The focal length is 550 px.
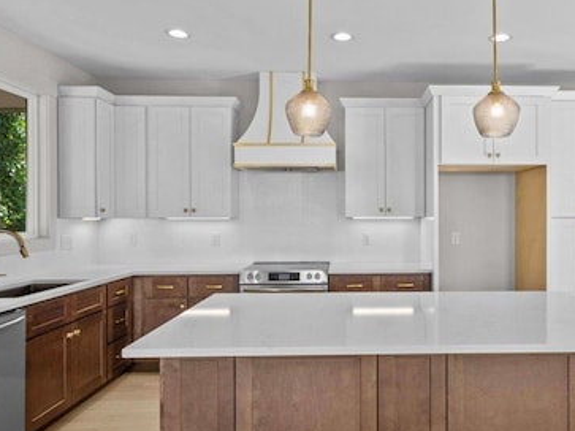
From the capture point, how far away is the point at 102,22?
12.4 feet

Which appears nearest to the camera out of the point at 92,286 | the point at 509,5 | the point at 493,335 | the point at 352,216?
the point at 493,335

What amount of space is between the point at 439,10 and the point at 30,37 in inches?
113

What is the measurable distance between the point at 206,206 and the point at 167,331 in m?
2.80

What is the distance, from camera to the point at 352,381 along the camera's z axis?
210 centimetres

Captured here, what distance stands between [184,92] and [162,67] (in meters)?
0.43

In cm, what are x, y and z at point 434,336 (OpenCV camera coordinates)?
(55, 45, 198)

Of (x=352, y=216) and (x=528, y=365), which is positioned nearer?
(x=528, y=365)

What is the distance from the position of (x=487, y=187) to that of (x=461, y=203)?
0.92ft

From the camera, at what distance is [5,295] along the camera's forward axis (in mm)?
3726

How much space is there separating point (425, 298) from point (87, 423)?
2.28 metres

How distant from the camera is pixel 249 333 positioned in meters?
2.10

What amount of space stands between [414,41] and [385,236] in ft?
6.19

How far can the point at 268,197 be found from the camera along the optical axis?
5.16m

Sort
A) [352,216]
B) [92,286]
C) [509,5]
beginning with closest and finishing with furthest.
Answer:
1. [509,5]
2. [92,286]
3. [352,216]

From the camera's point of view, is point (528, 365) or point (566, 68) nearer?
point (528, 365)

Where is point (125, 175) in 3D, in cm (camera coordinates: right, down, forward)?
(-136, -35, 495)

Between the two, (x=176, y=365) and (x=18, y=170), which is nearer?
(x=176, y=365)

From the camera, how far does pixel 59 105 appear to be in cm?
472

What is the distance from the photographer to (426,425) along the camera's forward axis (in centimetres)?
206

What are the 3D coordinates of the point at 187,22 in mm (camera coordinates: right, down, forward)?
(-636, -1260, 3705)

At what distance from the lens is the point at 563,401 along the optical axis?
78.7 inches

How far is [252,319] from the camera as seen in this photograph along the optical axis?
238 centimetres
